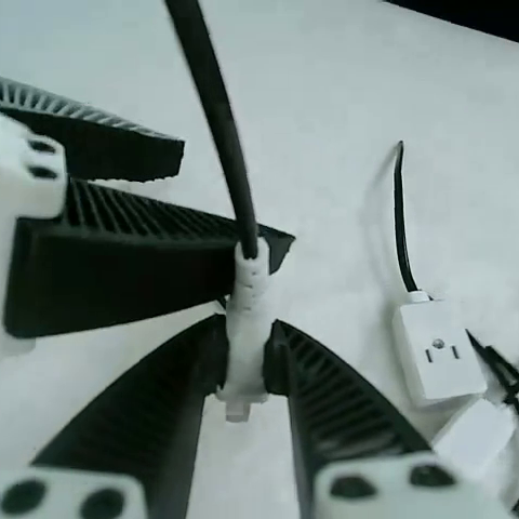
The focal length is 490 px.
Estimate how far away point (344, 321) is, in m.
0.261
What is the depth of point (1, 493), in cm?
7.0
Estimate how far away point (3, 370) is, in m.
0.258
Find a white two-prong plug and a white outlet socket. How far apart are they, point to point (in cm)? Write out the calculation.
White two-prong plug: pixel (242, 372), depth ≈ 12.7 cm
White outlet socket: pixel (439, 351), depth ≈ 23.1 cm
Difference in the image plane ≈ 9.1 cm
Depth difference = 23.1 - 12.7 = 10.4 cm
Distance = √(difference in the image plane² + depth difference²) = √(9.1² + 10.4²) = 13.8 cm
